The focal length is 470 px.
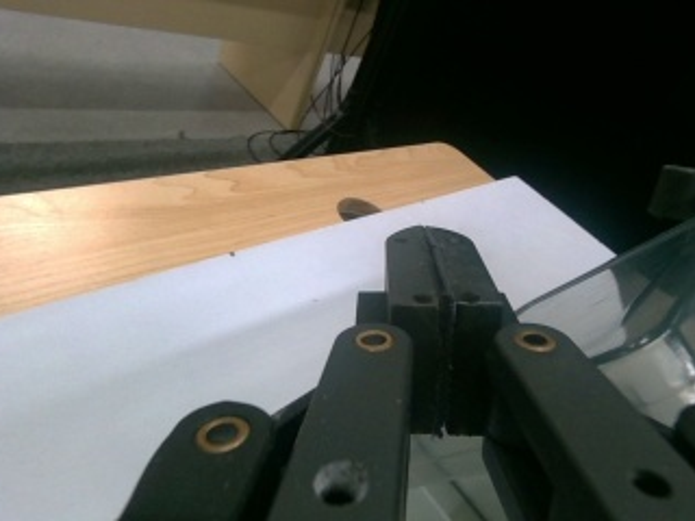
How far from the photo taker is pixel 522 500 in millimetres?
65

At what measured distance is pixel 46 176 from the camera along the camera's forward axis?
1.233 metres

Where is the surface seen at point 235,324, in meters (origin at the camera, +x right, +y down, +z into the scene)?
(-0.057, 0.033, 0.246)

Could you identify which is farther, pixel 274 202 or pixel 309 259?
pixel 274 202

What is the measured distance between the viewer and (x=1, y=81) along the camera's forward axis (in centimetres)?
143.3

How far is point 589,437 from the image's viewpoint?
0.167ft

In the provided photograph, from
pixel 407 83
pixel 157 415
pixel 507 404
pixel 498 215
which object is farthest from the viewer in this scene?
pixel 407 83

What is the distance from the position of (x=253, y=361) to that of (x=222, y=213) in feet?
0.460

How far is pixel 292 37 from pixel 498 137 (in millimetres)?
839

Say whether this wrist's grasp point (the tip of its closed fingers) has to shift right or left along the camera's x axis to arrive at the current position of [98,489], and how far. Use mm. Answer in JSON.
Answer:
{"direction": "left", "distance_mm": 106}

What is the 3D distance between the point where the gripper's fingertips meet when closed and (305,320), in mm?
162

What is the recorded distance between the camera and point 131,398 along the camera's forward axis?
0.656ft

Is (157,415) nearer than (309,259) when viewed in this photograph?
Yes

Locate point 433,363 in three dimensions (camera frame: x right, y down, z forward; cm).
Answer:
(1.5, 1.8, 8.1)

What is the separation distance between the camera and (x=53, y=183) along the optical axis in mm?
1226

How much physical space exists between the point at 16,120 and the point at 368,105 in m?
0.983

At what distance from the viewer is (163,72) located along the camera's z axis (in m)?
1.827

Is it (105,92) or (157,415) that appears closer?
(157,415)

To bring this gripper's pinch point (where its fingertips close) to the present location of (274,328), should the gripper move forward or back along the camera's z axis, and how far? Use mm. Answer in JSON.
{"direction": "forward", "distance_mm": 142}

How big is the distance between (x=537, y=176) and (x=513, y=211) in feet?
2.016

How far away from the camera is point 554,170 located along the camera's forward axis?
97.8cm

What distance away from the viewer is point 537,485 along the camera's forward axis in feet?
0.213

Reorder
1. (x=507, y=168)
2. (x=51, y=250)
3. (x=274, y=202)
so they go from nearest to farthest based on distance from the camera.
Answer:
(x=51, y=250) → (x=274, y=202) → (x=507, y=168)

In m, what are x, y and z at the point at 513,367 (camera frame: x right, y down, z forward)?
(0.024, 0.015, 0.066)

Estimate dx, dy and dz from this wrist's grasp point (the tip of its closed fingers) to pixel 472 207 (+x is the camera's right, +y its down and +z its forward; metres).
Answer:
(0.103, -0.057, 0.334)

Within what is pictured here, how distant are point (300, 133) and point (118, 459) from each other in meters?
1.786

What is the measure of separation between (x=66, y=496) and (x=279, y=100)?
1835 mm
